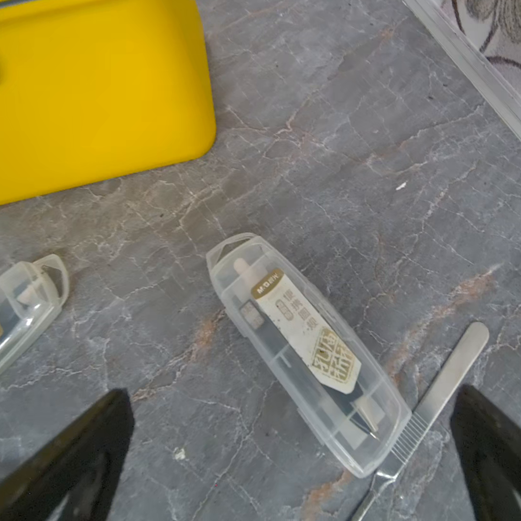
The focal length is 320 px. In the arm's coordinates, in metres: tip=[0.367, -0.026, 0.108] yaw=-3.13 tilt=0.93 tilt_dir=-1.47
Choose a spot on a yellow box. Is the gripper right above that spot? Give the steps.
Yellow box: at (86, 103)
Spot straight below the gripper: (305, 405)
Offset right in the image ~ -0.107 m
Offset up in the image ~ 0.131 m
Image right, in the arm's axes = (cos(yaw), sin(yaw)) = (cos(-3.13), sin(-3.13)) = (-1.000, -0.012)
Image up, in the arm's axes = (-sin(yaw), cos(yaw)) = (0.012, -1.000)
Move = offset right * image right + offset up * image up = -0.107 * (-1.000, -0.012) + 0.131 * (0.012, -1.000) = (0.109, -0.130) m
Target = tip + move = (0.367, -0.026) + (0.109, -0.130) = (0.476, -0.156) m
Length of the move = sqrt(0.109**2 + (-0.130)**2) = 0.170 m
Lined up (within 0.02 m)? 0.170 >= 0.02, so no
